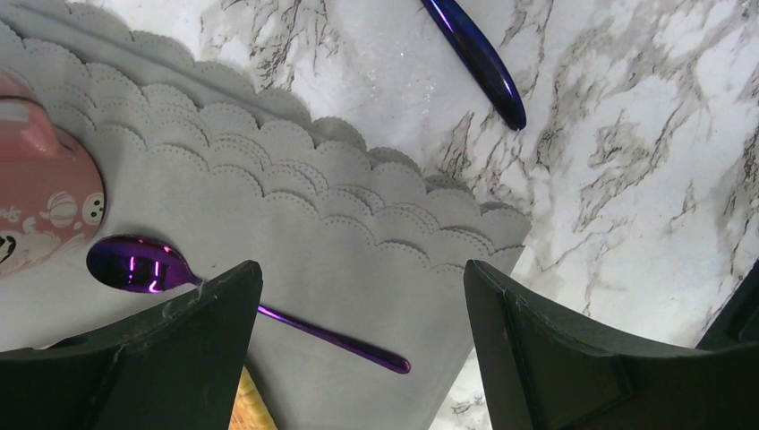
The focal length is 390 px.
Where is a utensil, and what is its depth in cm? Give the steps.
Position in the image: (475, 51)
Endpoints: (467, 67), (494, 49)
Span in pixels = sqrt((494 - 467)**2 + (67 - 49)**2) = 32 px
Real span ~ 1.7 cm
Distance from the camera = focal length * real span / span in pixels = 390 * 1.7 / 32 = 20.7 cm
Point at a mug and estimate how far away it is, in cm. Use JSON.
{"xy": [51, 188], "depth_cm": 19.7}
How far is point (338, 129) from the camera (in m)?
0.232
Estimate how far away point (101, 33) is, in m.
0.221
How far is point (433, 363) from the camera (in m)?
0.255
